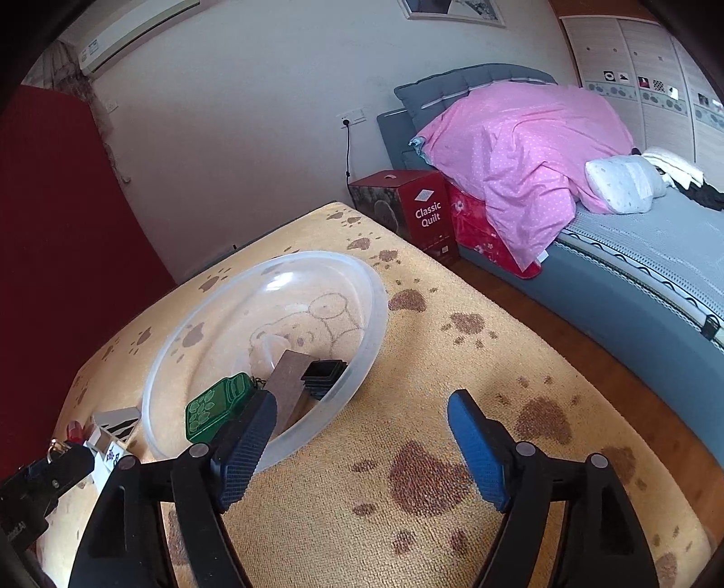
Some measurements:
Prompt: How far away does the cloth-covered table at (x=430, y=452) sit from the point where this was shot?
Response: 126 mm.

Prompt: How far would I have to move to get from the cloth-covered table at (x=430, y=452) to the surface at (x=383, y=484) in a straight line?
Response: 28 mm.

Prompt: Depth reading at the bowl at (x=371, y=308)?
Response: 172 mm.

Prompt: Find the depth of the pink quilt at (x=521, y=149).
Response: 731 mm.

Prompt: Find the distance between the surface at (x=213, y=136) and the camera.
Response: 1128 mm.

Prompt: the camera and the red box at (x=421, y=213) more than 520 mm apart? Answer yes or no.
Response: Yes.

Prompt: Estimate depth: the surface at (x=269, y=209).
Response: 1459 mm.

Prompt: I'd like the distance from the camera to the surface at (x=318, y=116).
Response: 1277 mm.

